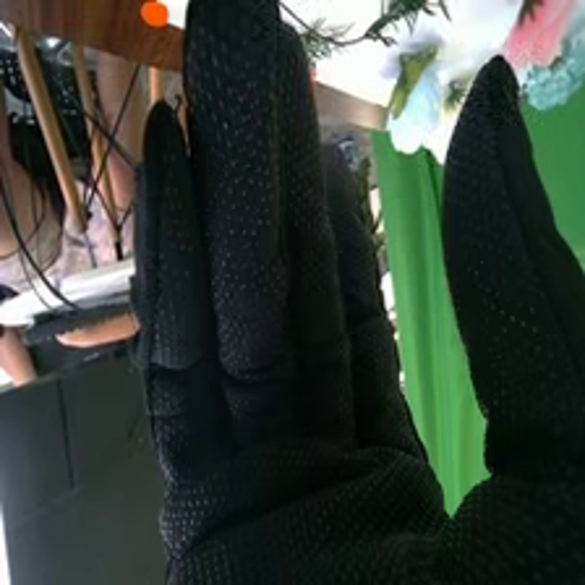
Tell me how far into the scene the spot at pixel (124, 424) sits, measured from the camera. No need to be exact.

About 715 mm.

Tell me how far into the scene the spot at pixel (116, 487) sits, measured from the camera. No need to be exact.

About 693 mm.

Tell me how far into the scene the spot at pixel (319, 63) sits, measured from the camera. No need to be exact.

About 216 mm.

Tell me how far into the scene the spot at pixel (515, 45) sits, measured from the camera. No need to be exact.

About 187 mm.

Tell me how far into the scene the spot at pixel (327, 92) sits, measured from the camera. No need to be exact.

About 250 mm.

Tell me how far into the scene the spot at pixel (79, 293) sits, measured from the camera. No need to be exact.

About 651 mm.

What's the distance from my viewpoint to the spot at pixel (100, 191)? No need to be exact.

About 917 mm.

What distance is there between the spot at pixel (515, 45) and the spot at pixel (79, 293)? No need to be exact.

About 781 mm.

